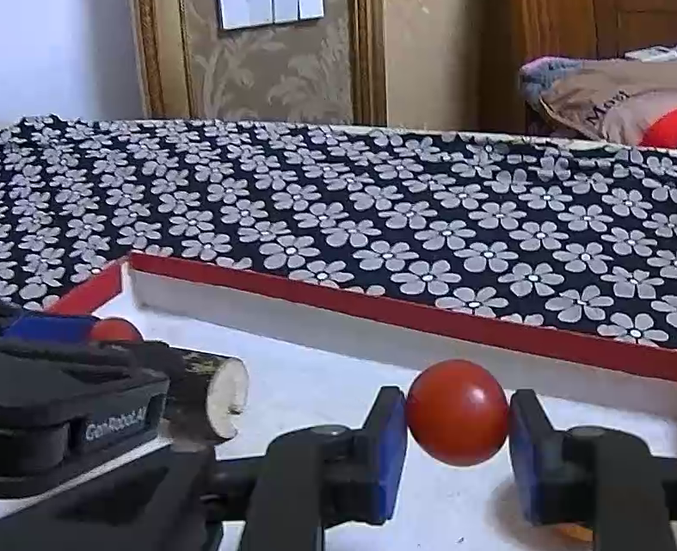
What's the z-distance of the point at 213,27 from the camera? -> It's roughly 96.2 cm from the lens.
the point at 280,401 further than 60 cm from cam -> no
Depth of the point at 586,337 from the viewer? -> Roughly 25.7 cm.
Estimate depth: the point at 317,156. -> 56.7 cm or so.
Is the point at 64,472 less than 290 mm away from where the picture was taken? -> yes
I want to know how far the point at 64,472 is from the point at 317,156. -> Somewhere around 46.8 cm.
